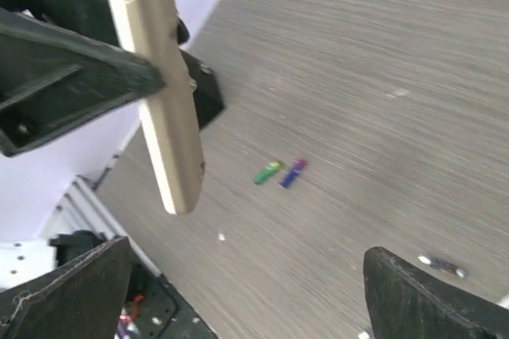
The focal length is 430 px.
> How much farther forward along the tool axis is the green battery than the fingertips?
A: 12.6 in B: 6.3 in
A
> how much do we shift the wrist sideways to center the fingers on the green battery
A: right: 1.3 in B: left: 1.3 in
A
